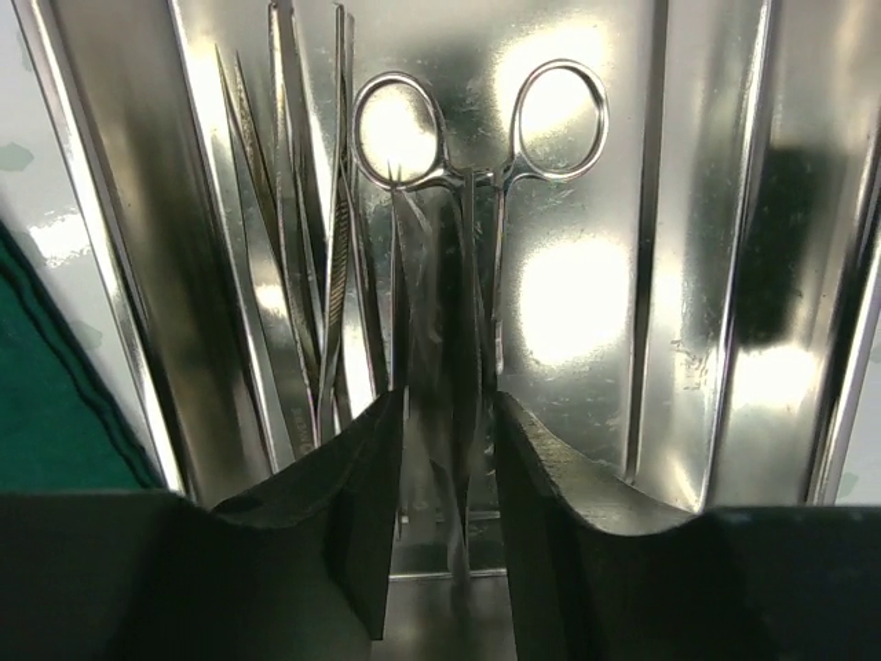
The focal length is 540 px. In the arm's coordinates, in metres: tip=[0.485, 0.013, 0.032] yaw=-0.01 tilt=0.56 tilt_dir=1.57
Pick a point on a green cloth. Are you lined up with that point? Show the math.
Green cloth: pixel (65, 434)
Going straight down, the gripper lands at: (447, 391)
Offset right in the image: about -0.122 m
Offset up in the image: about -0.018 m
Image right, in the arm's axes = (cos(yaw), sin(yaw)) = (cos(-0.01), sin(-0.01)) = (1.000, -0.010)
Image up, in the arm's axes = (-sin(yaw), cos(yaw)) = (0.010, 1.000)
Move = offset right * image right + offset up * image up = -0.122 * (1.000, -0.010) + (-0.018) * (0.010, 1.000) = (-0.122, -0.017) m
New position = tip + move = (0.485, 0.013) + (-0.122, -0.017) = (0.363, -0.004) m
Length of the move = sqrt((-0.122)^2 + (-0.017)^2) = 0.123 m
Lined up (within 0.02 m)? 0.123 >= 0.02, so no
